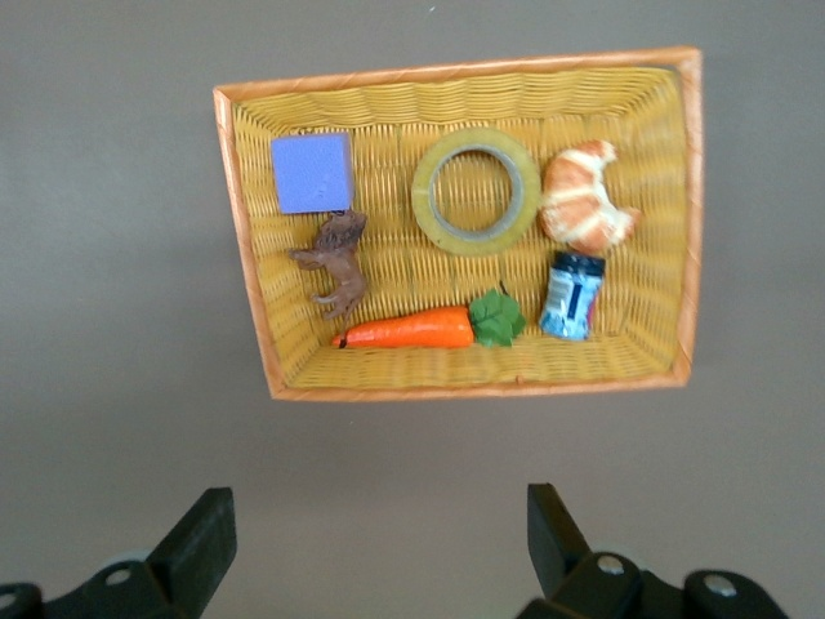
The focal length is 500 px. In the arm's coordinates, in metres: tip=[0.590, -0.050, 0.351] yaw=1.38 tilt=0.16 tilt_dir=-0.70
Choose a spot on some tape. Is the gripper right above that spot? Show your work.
Tape: pixel (459, 241)
Going straight down, the gripper lands at: (428, 282)
Gap right in the image ≈ 0.031 m
Gap up in the image ≈ 0.047 m
Image right, in the arm's axes = (cos(yaw), sin(yaw)) = (cos(1.38), sin(1.38)) = (0.190, 0.982)
Image up, in the arm's axes = (-sin(yaw), cos(yaw)) = (-0.982, 0.190)
Move = gap right * image right + gap up * image up = 0.031 * (0.190, 0.982) + 0.047 * (-0.982, 0.190) = (-0.040, 0.039) m
Goal = tip + move = (0.590, -0.050) + (-0.040, 0.039) = (0.550, -0.011) m
Distance to move = sqrt((-0.040)^2 + 0.039^2) = 0.056 m
Lined up (within 0.02 m)? 0.056 >= 0.02, so no
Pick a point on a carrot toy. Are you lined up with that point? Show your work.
Carrot toy: pixel (491, 321)
Going straight down, the gripper lands at: (428, 282)
Gap right in the image ≈ 0.062 m
Gap up in the image ≈ -0.032 m
Image right, in the arm's axes = (cos(yaw), sin(yaw)) = (cos(1.38), sin(1.38)) = (0.190, 0.982)
Image up, in the arm's axes = (-sin(yaw), cos(yaw)) = (-0.982, 0.190)
Move = gap right * image right + gap up * image up = 0.062 * (0.190, 0.982) + (-0.032) * (-0.982, 0.190) = (0.043, 0.055) m
Goal = tip + move = (0.590, -0.050) + (0.043, 0.055) = (0.633, 0.005) m
Distance to move = sqrt(0.043^2 + 0.055^2) = 0.070 m
Lined up (within 0.02 m)? 0.070 >= 0.02, so no
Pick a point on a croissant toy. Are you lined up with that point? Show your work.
Croissant toy: pixel (576, 213)
Going straight down, the gripper lands at: (428, 282)
Gap right in the image ≈ 0.132 m
Gap up in the image ≈ 0.071 m
Image right, in the arm's axes = (cos(yaw), sin(yaw)) = (cos(1.38), sin(1.38)) = (0.190, 0.982)
Image up, in the arm's axes = (-sin(yaw), cos(yaw)) = (-0.982, 0.190)
Move = gap right * image right + gap up * image up = 0.132 * (0.190, 0.982) + 0.071 * (-0.982, 0.190) = (-0.045, 0.143) m
Goal = tip + move = (0.590, -0.050) + (-0.045, 0.143) = (0.545, 0.093) m
Distance to move = sqrt((-0.045)^2 + 0.143^2) = 0.150 m
Lined up (within 0.02 m)? 0.150 >= 0.02, so no
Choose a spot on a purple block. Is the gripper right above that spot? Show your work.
Purple block: pixel (313, 164)
Going straight down, the gripper lands at: (428, 282)
Gap right in the image ≈ -0.090 m
Gap up in the image ≈ 0.114 m
Image right, in the arm's axes = (cos(yaw), sin(yaw)) = (cos(1.38), sin(1.38)) = (0.190, 0.982)
Image up, in the arm's axes = (-sin(yaw), cos(yaw)) = (-0.982, 0.190)
Move = gap right * image right + gap up * image up = -0.090 * (0.190, 0.982) + 0.114 * (-0.982, 0.190) = (-0.129, -0.067) m
Goal = tip + move = (0.590, -0.050) + (-0.129, -0.067) = (0.461, -0.117) m
Distance to move = sqrt((-0.129)^2 + (-0.067)^2) = 0.145 m
Lined up (within 0.02 m)? 0.145 >= 0.02, so no
